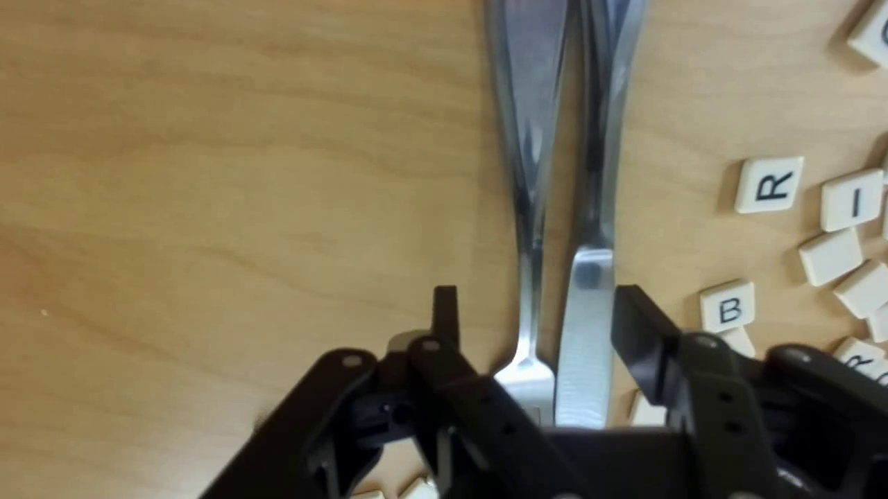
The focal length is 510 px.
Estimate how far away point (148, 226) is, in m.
0.16
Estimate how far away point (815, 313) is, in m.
0.20
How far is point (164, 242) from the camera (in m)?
0.16
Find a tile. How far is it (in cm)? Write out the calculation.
Pixel: (832, 256)
Edges: (803, 266), (861, 246)
Size in the image = √((861 − 803)² + (266 − 246)²) = 61 px
Actual size ≈ 2.1 cm
Depth = focal length × actual size ÷ size in the image = 510 × 2.1 ÷ 61 = 17.6 cm
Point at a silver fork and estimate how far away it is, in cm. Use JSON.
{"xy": [530, 208], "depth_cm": 16.4}
